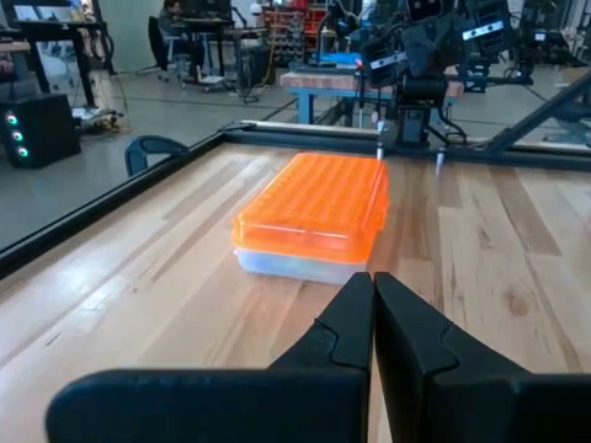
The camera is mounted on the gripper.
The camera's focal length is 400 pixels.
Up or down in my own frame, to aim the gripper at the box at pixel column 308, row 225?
down
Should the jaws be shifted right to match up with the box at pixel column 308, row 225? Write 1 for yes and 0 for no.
0
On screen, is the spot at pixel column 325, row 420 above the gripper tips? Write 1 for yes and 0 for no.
0
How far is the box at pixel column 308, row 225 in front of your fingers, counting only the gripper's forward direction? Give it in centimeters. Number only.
24.1
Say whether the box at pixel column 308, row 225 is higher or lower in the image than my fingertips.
higher
